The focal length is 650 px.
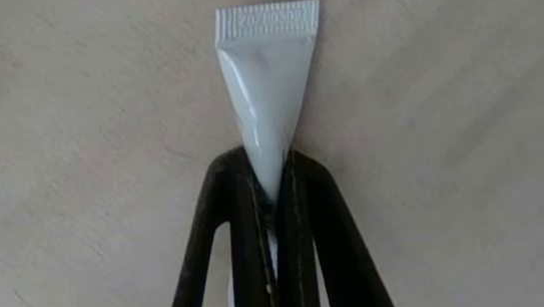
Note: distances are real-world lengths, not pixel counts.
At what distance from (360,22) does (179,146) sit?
3.3 centimetres

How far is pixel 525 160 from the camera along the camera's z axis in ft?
0.350

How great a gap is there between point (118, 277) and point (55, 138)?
0.090 ft

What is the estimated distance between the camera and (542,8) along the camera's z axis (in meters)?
0.098

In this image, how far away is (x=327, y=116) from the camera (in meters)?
0.103

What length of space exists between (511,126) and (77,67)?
0.222 ft

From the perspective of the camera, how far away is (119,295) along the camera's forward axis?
113 mm

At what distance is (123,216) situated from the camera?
0.351 feet

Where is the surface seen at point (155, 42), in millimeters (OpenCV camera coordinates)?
(-18, -17, 96)

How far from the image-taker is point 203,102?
0.329ft

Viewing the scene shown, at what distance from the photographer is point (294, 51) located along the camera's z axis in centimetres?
9.8

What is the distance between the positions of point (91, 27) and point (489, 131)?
0.207ft

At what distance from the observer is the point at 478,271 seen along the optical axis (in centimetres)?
11.4

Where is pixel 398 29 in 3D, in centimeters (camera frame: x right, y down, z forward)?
(1.8, -1.8, 9.8)

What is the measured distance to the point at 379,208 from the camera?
109 millimetres

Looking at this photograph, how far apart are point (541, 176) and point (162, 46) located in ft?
0.209

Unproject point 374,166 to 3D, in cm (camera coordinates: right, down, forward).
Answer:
(1.6, 0.2, 10.6)

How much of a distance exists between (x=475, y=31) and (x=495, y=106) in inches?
0.49
